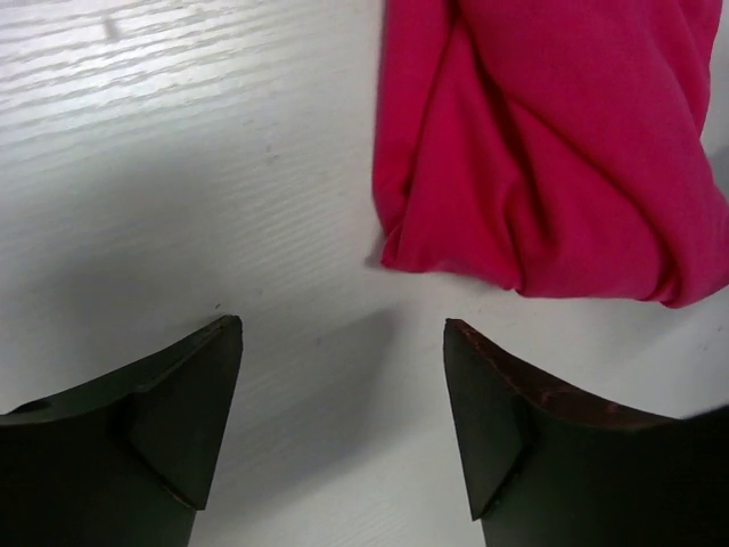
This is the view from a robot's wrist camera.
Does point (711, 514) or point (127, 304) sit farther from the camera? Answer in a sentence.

It's point (127, 304).

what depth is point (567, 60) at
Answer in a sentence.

That's 13.6 centimetres.

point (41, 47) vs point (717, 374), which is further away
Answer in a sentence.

That would be point (717, 374).

